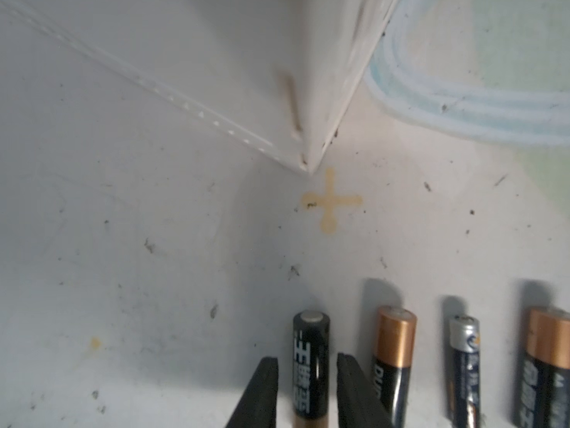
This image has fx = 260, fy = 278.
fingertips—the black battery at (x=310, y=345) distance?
6 millimeters.
